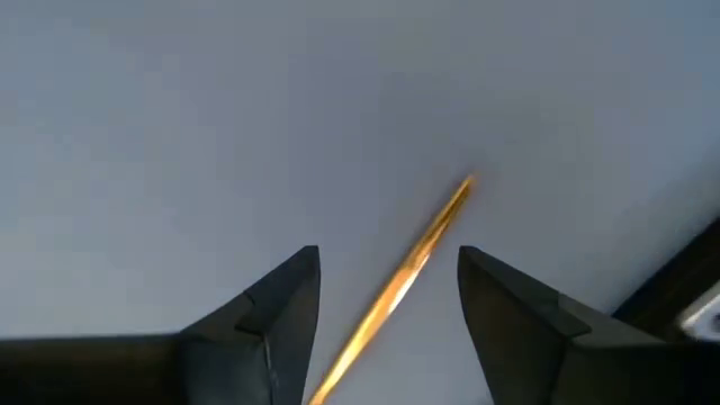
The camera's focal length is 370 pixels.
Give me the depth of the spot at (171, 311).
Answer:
Looks like 17.6 centimetres.
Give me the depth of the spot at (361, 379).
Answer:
Looks like 18.0 centimetres.
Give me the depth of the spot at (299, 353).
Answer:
Looks like 6.3 centimetres.
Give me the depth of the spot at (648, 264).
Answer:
Looks like 14.8 centimetres.
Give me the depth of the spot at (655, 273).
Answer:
Looks like 14.9 centimetres.
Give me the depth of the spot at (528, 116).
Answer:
Looks like 13.3 centimetres.
